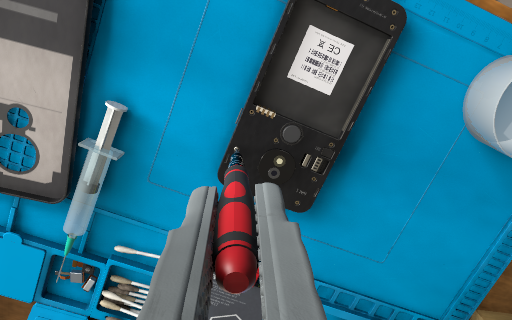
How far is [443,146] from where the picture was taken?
252 millimetres

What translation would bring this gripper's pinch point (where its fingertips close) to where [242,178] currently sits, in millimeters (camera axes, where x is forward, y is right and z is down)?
(11, 2, -10)

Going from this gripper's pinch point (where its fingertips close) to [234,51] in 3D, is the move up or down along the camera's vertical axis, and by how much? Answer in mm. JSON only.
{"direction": "up", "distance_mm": 85}

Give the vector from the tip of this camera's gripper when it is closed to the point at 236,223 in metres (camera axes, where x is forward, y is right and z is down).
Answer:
(-0.036, 0.002, 0.004)

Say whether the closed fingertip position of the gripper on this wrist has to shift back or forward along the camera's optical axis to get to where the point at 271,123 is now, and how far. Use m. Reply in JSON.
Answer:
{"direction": "forward", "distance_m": 0.067}

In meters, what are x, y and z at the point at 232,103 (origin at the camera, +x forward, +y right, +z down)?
(0.237, -0.015, -0.036)

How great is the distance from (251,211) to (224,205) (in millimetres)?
11

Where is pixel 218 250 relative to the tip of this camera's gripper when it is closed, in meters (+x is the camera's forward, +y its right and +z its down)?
(-0.046, -0.004, 0.011)

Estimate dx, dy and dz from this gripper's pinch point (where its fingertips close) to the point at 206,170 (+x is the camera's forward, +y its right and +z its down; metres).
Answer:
(0.084, -0.025, -0.012)

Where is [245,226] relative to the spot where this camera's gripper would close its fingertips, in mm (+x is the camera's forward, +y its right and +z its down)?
(-36, 5, 5)

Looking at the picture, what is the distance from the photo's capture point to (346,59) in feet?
0.745

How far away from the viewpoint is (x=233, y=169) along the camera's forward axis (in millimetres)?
188

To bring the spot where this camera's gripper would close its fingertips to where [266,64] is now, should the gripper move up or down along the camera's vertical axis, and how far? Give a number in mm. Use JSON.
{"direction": "up", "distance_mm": 76}

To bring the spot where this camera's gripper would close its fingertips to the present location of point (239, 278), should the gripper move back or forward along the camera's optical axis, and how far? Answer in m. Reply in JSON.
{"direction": "back", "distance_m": 0.054}

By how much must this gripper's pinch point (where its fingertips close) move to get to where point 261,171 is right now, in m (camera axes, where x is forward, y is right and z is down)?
(0.075, 0.012, -0.011)

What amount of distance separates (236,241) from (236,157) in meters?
0.095

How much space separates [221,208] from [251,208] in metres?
0.012

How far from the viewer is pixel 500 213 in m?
0.271

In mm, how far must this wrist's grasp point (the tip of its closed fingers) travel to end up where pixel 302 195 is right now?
93

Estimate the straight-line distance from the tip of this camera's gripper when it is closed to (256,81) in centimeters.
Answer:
8.9
